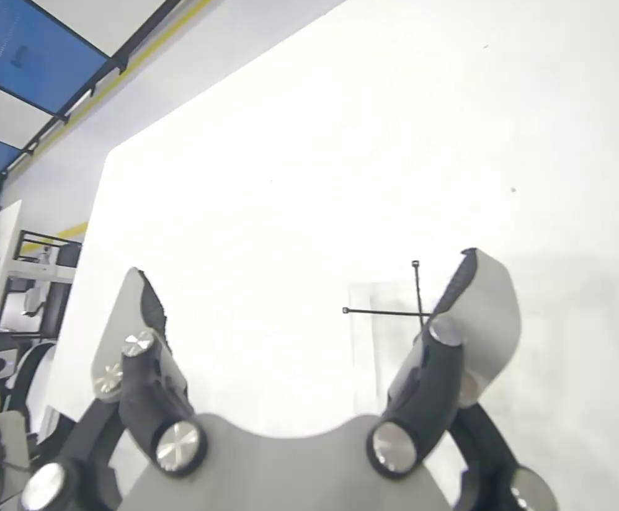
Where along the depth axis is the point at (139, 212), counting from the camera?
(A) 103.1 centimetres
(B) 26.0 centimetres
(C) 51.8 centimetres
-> C
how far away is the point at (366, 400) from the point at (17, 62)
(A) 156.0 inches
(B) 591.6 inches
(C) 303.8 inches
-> A
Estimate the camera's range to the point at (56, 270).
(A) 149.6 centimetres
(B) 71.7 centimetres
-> A
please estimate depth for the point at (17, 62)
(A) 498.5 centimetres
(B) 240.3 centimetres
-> B
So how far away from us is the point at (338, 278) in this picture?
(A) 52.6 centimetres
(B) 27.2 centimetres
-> B
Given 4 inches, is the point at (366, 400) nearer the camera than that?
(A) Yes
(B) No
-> B
